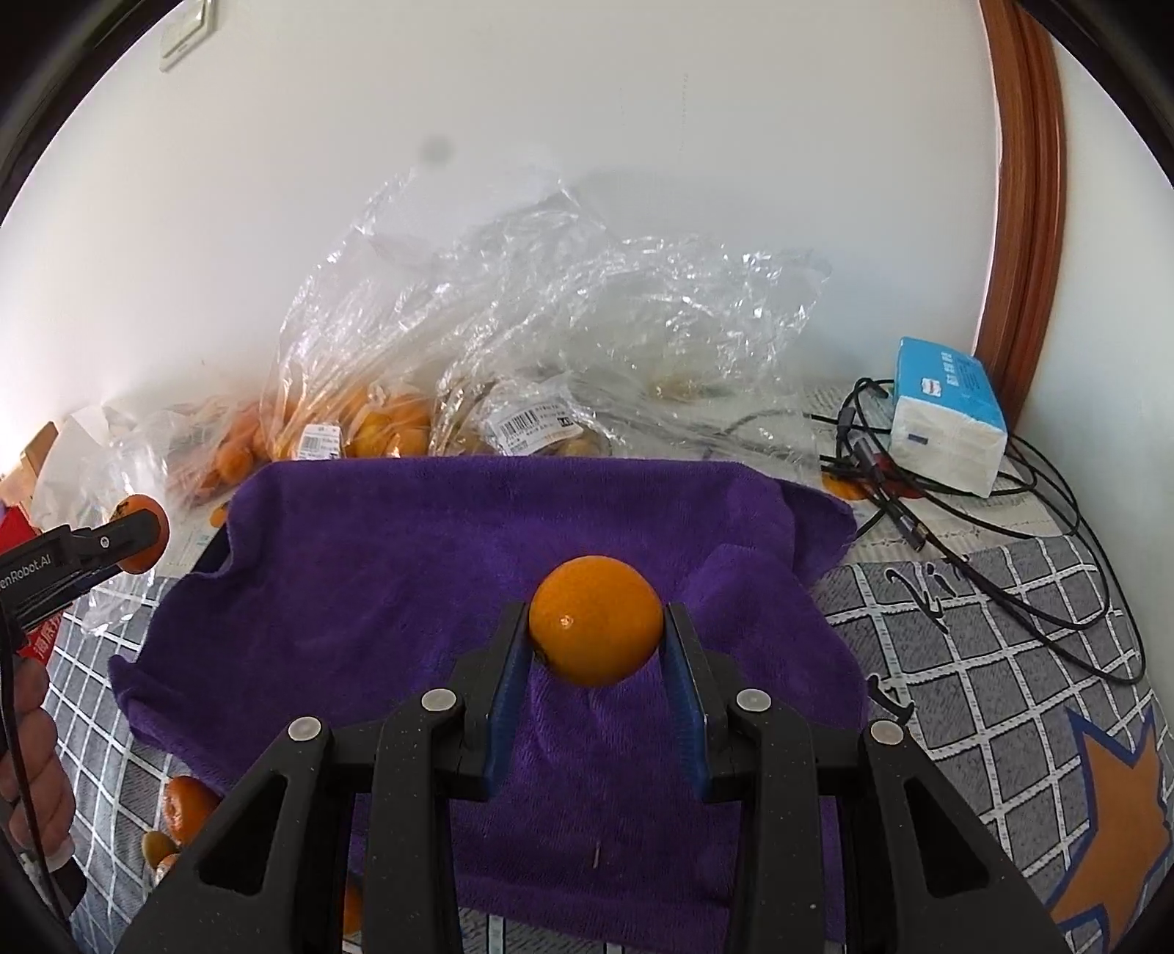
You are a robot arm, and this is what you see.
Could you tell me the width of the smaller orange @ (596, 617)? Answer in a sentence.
The smaller orange @ (596, 617) has a width of 31 millimetres.
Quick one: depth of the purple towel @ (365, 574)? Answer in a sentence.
The depth of the purple towel @ (365, 574) is 229 millimetres.
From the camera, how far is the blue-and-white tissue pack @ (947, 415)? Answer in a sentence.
The camera sees the blue-and-white tissue pack @ (947, 415) at a depth of 224 millimetres.
